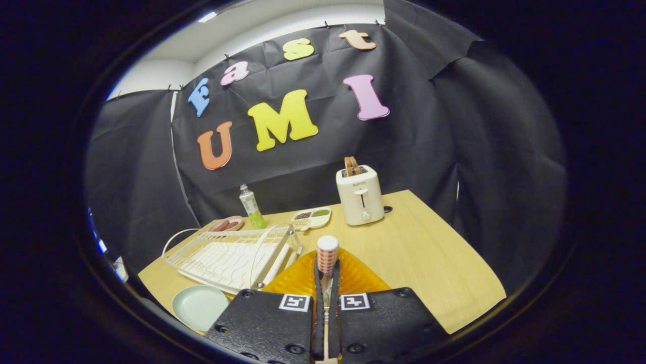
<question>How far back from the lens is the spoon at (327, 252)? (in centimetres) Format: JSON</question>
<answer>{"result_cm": 9.6}</answer>
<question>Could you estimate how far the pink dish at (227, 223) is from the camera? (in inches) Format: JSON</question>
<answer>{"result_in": 29.2}</answer>
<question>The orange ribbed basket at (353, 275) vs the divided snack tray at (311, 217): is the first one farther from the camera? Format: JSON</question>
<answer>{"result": false}</answer>
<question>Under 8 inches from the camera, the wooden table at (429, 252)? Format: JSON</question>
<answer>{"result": false}</answer>
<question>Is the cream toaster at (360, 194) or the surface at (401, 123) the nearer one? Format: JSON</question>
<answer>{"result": "cream toaster at (360, 194)"}</answer>
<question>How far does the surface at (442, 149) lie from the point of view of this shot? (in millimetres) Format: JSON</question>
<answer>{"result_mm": 645}</answer>
